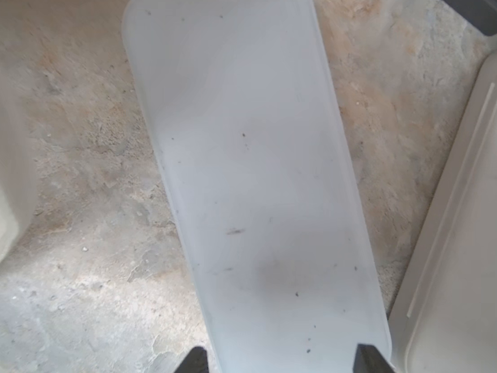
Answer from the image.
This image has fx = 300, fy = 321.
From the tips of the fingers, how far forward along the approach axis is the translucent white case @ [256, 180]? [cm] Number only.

7.8

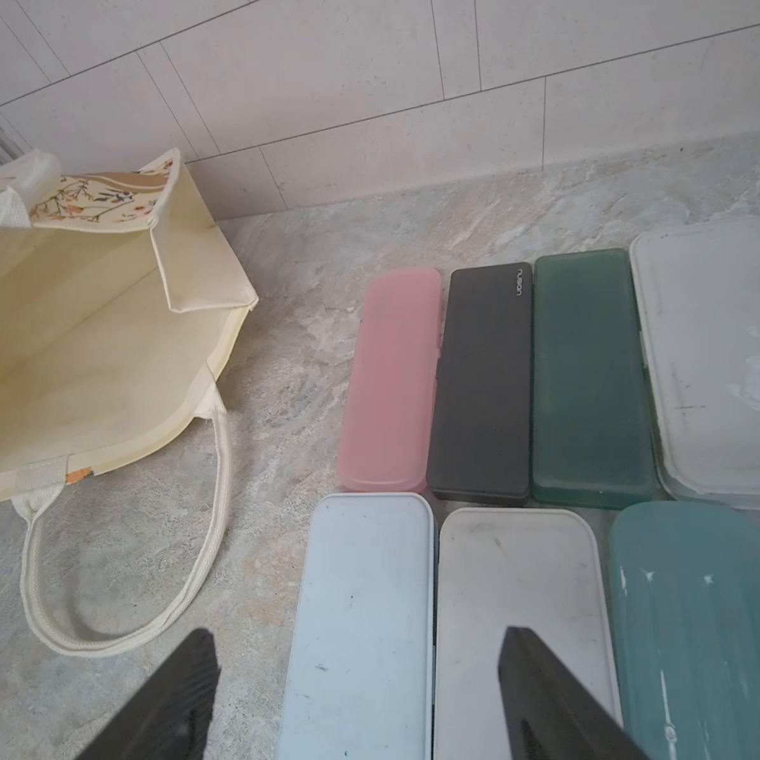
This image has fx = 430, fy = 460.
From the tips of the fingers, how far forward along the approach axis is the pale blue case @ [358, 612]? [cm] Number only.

12.3

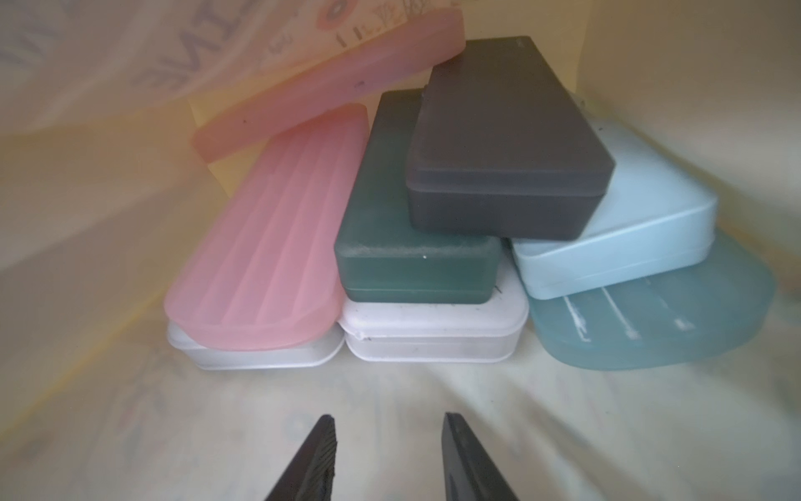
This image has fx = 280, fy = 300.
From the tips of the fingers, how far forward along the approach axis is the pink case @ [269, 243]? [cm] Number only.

8.5

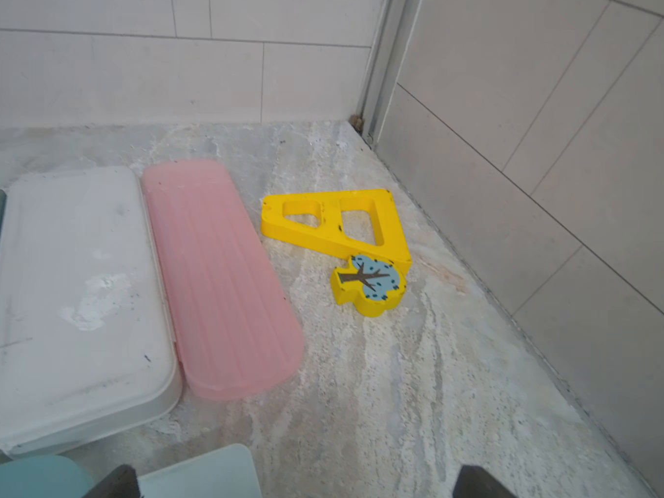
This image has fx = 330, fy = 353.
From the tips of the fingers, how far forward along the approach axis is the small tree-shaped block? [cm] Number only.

16.0

